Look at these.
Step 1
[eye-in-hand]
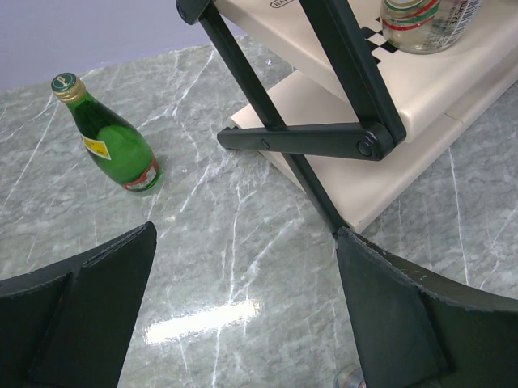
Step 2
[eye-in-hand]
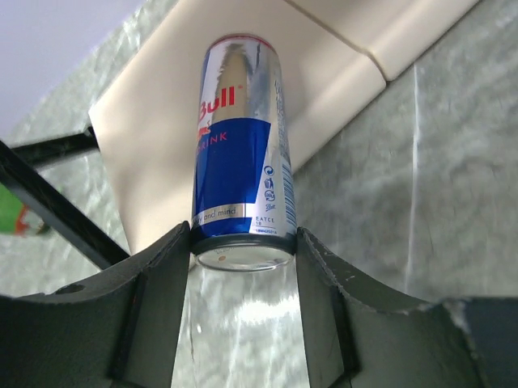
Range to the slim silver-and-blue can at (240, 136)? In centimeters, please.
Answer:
15.6 cm.
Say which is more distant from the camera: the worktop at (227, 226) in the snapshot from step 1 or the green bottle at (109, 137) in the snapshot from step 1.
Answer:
The worktop.
